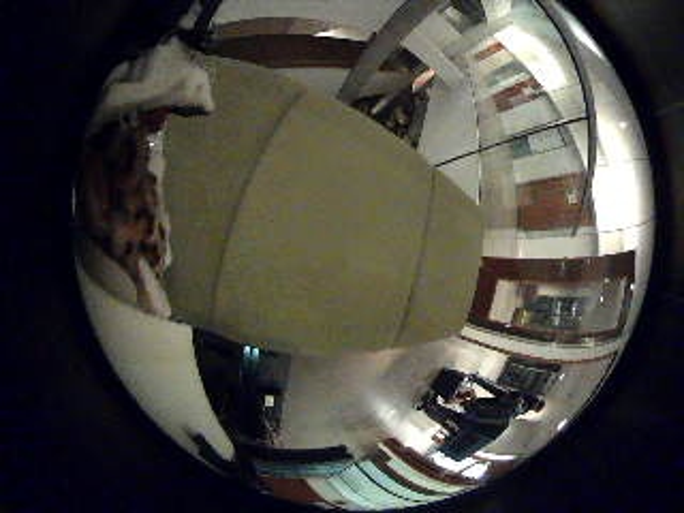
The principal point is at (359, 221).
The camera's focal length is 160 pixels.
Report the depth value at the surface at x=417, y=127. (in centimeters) Approximately 399.8 cm.
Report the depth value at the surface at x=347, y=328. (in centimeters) Approximately 39.7 cm.
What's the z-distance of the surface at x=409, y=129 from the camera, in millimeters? Approximately 4244 mm.
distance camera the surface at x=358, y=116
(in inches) Approximately 18.2 in.
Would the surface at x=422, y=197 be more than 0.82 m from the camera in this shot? No.
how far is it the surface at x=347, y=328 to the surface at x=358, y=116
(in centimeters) Approximately 64.1 cm.
